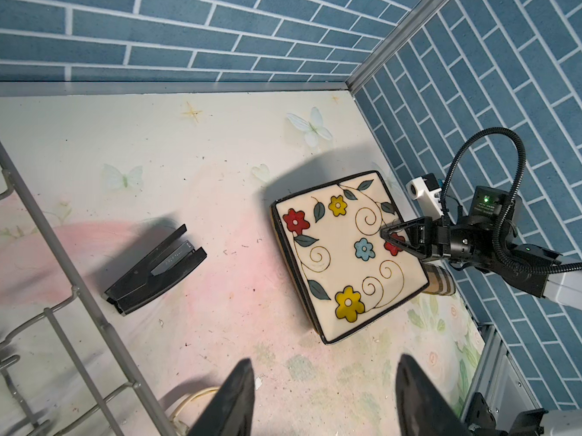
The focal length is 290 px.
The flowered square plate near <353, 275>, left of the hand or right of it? right
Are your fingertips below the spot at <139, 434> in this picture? no
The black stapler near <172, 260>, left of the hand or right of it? left
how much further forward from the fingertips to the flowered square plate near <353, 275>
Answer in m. approximately 0.298 m
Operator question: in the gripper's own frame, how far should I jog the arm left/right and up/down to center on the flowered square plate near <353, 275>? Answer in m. 0.044 m right; 0.229 m down
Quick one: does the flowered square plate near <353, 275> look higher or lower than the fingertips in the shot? higher
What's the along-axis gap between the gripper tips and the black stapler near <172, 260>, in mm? approximately 204 mm
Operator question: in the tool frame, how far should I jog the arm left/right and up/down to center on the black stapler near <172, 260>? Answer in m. 0.176 m left; 0.125 m down
